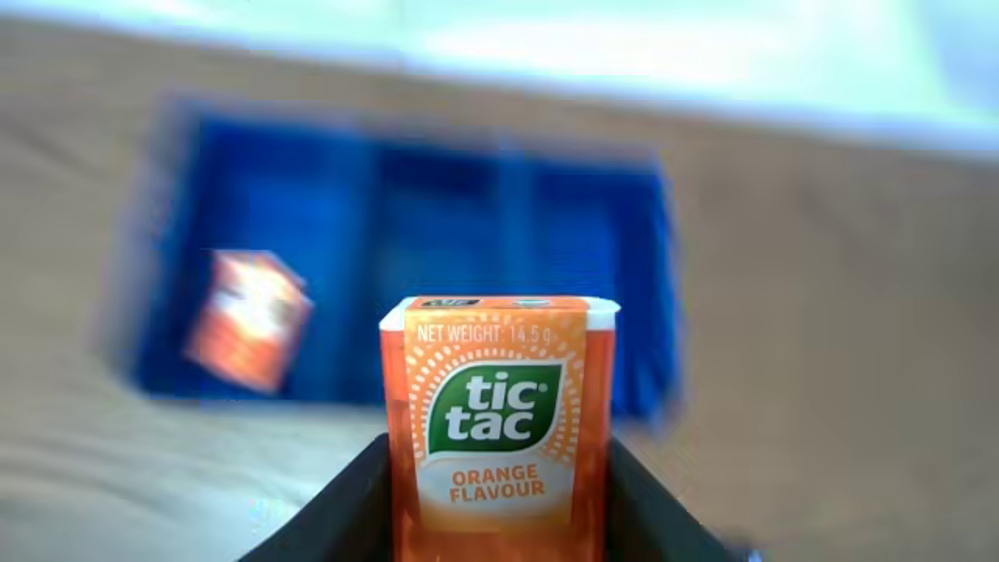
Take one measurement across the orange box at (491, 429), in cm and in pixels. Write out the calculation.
Actual size: about 3.3 cm
Edges: (389, 429), (609, 429)
Size in the image = 609 - 389 = 220 px
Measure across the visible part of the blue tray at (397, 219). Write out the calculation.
Actual size: about 34.5 cm
Edges: (155, 251), (675, 298)
Size in the image = sqrt((675 - 155)^2 + (298 - 251)^2) = 522 px
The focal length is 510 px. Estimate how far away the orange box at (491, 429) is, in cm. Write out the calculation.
Distance from the camera = focal length * actual size / size in the image = 510 * 3.3 / 220 = 7.7 cm
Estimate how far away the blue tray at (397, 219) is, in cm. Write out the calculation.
Distance from the camera = focal length * actual size / size in the image = 510 * 34.5 / 522 = 33.7 cm
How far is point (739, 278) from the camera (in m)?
0.373
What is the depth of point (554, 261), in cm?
35.1
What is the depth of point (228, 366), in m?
0.301
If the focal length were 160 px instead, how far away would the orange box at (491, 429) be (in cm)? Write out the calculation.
Distance from the camera = focal length * actual size / size in the image = 160 * 3.3 / 220 = 2.4 cm
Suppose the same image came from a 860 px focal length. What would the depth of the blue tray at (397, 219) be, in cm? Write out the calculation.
Distance from the camera = focal length * actual size / size in the image = 860 * 34.5 / 522 = 56.8 cm
